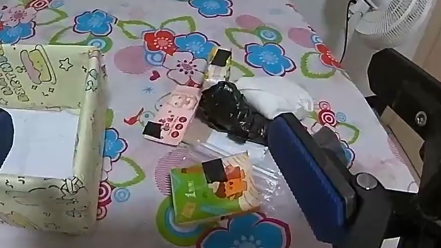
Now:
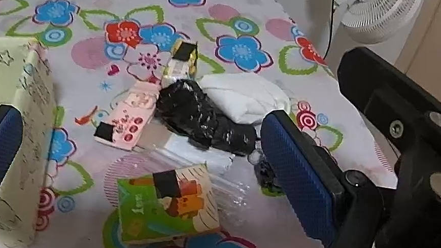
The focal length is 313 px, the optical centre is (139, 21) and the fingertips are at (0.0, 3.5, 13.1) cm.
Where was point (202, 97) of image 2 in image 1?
[240, 97]
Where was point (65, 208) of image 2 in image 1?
[121, 198]
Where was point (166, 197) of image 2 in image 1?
[214, 182]
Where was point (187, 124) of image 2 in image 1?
[227, 120]
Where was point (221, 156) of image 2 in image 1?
[256, 148]
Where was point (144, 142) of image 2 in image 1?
[189, 138]
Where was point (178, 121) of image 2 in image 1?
[218, 118]
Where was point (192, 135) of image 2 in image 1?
[231, 130]
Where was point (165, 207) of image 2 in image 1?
[214, 191]
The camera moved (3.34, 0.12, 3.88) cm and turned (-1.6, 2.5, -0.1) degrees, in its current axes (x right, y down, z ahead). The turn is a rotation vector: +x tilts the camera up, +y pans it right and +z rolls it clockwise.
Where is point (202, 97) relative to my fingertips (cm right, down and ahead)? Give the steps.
In image 1: (240, 97)
Lens distortion: too large to triangulate
Estimated depth ≈ 27.1 cm
Right of the camera ≈ 5.7 cm
Down from the camera ≈ 6.8 cm
Offset = (right, down, depth) - fingertips = (5.7, 6.8, 27.1) - (0.0, 3.5, 13.1) = (5.7, 3.3, 14.0) cm
Between the fingers? no
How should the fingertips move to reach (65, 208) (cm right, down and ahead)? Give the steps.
In image 1: (121, 198)
Lens distortion: too large to triangulate
Estimated depth ≈ 22.2 cm
Right of the camera ≈ -6.2 cm
Down from the camera ≈ 15.6 cm
Offset = (right, down, depth) - fingertips = (-6.2, 15.6, 22.2) - (0.0, 3.5, 13.1) = (-6.2, 12.1, 9.1) cm
Between the fingers? no
